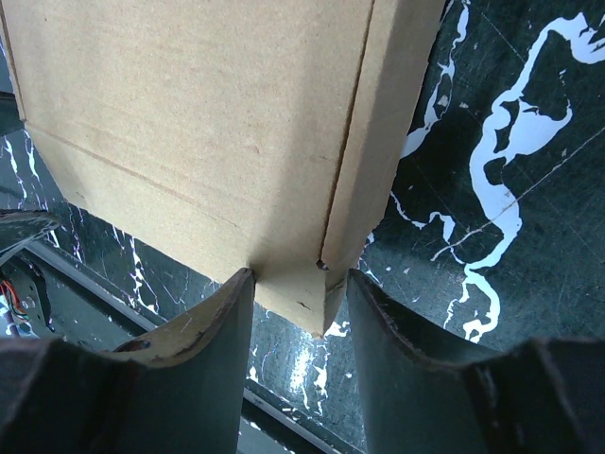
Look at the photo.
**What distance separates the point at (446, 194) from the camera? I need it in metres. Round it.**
0.14 metres

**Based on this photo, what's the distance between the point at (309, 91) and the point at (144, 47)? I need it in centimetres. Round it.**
7 centimetres

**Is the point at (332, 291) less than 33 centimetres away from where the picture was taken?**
yes

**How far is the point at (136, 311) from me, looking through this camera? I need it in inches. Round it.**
12 inches

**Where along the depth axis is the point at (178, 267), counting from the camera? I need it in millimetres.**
252 millimetres

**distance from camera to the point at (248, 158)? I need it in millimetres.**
118 millimetres

